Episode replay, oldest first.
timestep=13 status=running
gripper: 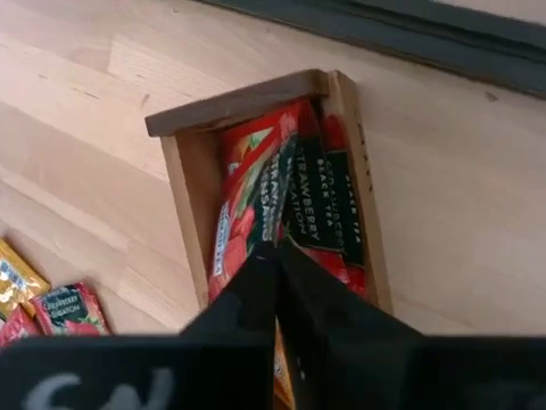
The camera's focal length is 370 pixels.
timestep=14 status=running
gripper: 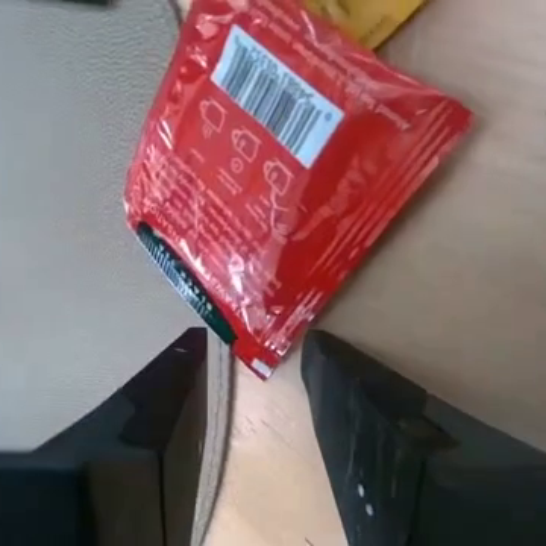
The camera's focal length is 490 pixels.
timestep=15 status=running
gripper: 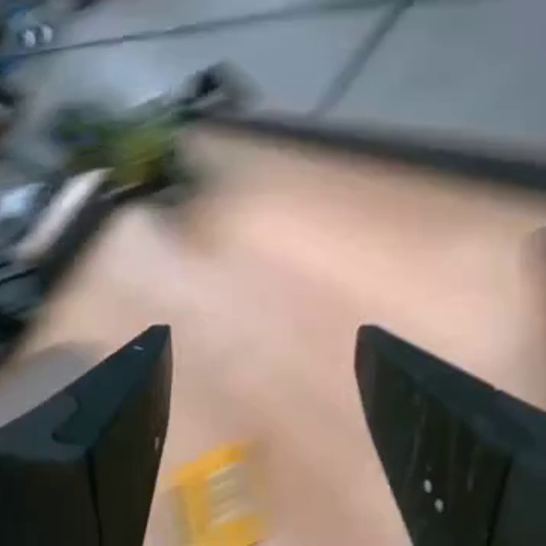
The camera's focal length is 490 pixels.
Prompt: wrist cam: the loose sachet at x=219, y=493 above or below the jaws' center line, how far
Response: Down by 18.2 cm.

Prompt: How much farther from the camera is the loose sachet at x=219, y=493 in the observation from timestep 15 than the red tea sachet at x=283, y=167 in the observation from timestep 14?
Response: 21.9 cm.

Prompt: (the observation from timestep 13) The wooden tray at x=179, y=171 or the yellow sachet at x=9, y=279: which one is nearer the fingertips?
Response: The wooden tray.

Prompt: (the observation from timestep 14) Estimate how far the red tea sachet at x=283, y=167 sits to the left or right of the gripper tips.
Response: Right by 0.1 cm.

